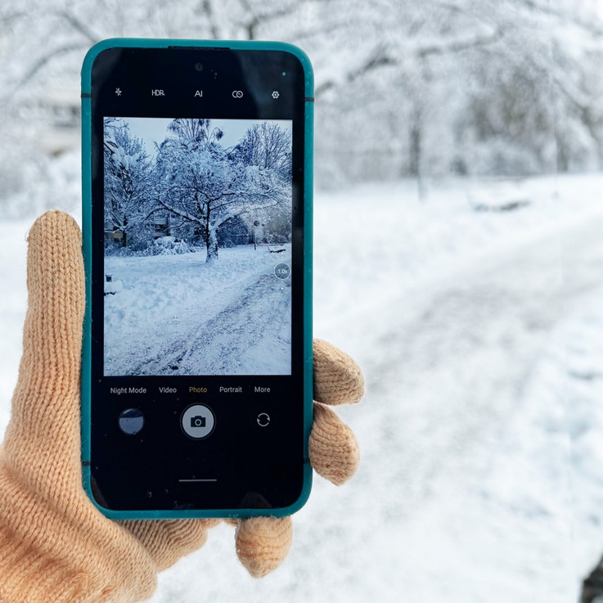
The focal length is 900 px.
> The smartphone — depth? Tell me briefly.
Maybe 31.7 cm.
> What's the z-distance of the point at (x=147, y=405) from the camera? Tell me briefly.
Somewhere near 31.7 cm.
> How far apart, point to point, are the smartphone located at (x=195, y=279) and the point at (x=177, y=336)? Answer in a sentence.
I'd say 2.1 cm.
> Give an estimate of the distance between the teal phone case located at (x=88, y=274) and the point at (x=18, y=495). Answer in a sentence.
It comes to 7.9 cm.
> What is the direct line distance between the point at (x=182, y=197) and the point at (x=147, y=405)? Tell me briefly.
Roughly 7.4 cm in a straight line.
